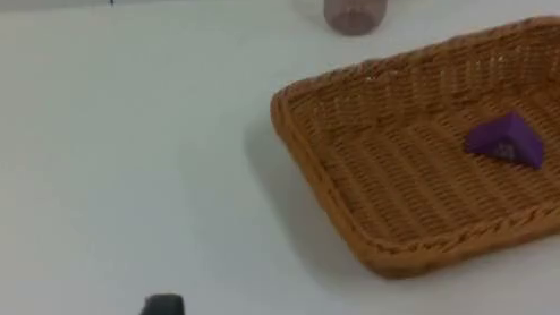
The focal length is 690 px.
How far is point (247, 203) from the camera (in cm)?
57.4
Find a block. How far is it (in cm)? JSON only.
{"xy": [506, 139], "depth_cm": 56.9}
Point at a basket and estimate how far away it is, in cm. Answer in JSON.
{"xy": [367, 192], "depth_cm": 56.8}
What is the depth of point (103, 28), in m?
0.793
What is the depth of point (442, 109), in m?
0.635
